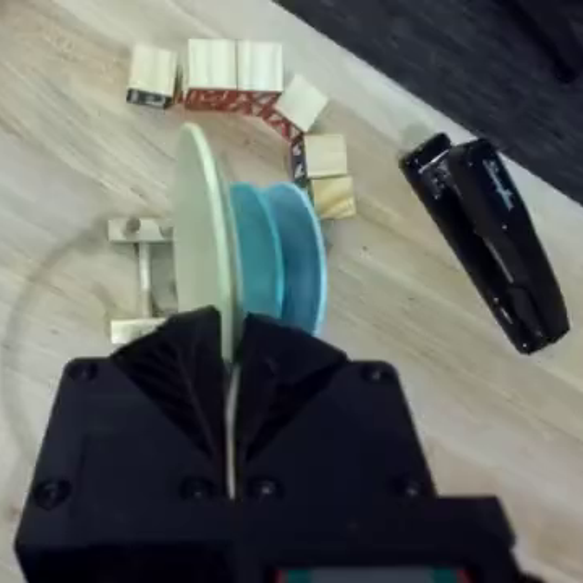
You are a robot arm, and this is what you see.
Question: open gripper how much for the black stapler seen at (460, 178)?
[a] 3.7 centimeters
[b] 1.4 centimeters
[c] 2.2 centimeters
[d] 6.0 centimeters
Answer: [d] 6.0 centimeters

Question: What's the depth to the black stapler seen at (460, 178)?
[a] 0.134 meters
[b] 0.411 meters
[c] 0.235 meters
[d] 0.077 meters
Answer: [b] 0.411 meters

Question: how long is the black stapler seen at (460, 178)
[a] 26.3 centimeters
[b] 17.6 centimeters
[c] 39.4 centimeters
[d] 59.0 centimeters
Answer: [b] 17.6 centimeters

